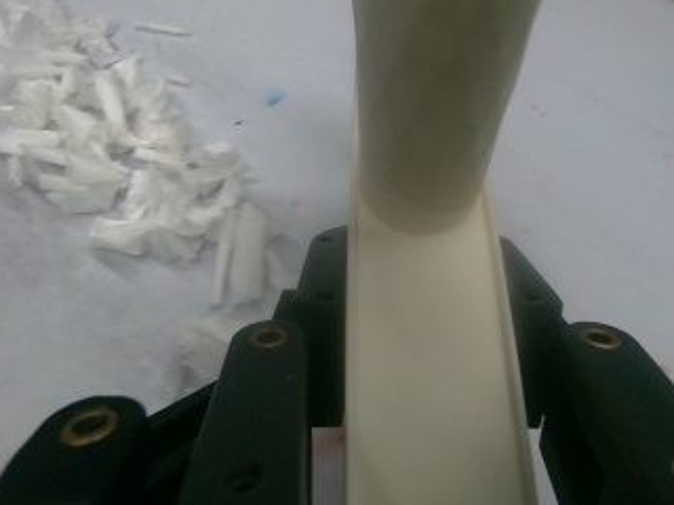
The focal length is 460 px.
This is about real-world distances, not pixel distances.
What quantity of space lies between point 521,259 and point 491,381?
0.03 meters

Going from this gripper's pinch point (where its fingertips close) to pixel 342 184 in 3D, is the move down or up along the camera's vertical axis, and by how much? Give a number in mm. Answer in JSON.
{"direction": "up", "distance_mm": 36}

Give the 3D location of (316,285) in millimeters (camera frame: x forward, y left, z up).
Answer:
(87, 4, -6)

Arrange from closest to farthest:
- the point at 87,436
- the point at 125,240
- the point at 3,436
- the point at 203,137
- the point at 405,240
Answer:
the point at 87,436 < the point at 405,240 < the point at 3,436 < the point at 125,240 < the point at 203,137

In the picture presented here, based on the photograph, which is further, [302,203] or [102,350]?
[302,203]

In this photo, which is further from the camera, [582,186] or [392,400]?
[582,186]

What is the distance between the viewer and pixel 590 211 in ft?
0.69

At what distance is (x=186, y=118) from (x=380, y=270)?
15.3 cm

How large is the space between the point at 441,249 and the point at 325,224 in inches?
4.07

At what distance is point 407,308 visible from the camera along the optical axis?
0.08m

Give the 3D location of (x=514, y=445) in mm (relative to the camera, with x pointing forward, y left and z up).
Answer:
(65, -26, -28)

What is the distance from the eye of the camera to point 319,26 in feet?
0.81

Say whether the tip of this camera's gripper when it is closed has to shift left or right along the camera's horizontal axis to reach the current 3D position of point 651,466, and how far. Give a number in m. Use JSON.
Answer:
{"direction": "right", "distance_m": 0.017}

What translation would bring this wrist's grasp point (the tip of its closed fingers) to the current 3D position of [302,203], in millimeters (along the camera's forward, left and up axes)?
(79, 31, 27)

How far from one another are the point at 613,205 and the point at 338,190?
0.14 metres

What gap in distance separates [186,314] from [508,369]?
12.1 cm

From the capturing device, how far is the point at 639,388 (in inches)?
2.28

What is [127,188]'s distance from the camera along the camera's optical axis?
0.18 m

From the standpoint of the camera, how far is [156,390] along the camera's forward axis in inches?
5.88

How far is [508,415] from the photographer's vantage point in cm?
6.7

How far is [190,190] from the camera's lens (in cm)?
18.6

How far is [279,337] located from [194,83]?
178 millimetres

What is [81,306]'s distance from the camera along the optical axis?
0.523 feet

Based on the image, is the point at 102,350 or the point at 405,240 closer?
the point at 405,240

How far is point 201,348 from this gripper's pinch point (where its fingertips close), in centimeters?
8.1

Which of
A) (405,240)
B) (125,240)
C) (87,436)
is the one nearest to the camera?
(87,436)

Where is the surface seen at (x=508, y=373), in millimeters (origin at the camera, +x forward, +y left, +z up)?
(71, -27, -19)
